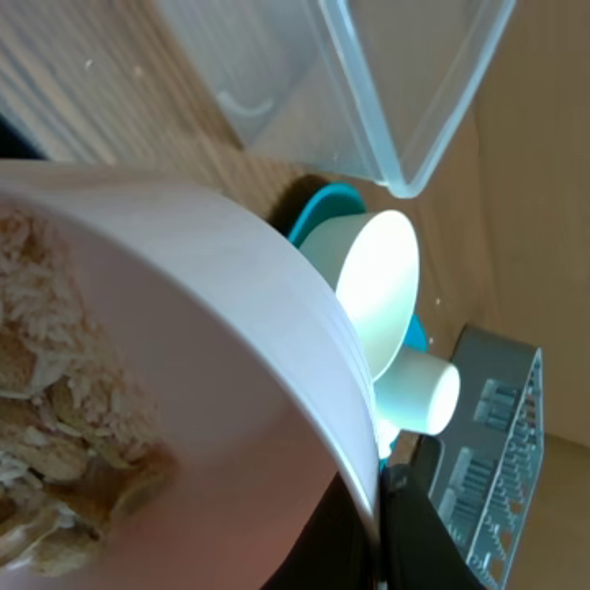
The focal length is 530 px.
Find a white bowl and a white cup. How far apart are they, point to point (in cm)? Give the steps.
White bowl: pixel (361, 246), depth ~ 33.7 cm
White cup: pixel (418, 384), depth ~ 40.4 cm
Gap across the image ~ 10.6 cm
Depth gap = 40.4 - 33.7 = 6.7 cm
Distance = sqrt(gap across the image**2 + depth gap**2) = sqrt(10.6**2 + 6.7**2) = 12.5 cm
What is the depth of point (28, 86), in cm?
18.5
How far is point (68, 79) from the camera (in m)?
0.20
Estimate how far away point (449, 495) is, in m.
0.63
